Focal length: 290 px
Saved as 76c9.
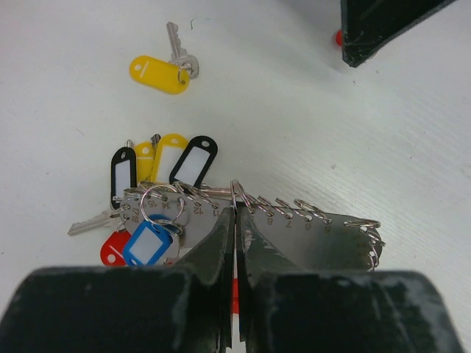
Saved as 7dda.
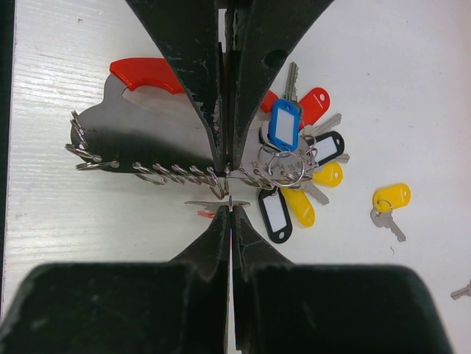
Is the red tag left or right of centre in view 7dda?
Right.
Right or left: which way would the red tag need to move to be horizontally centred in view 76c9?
Right.
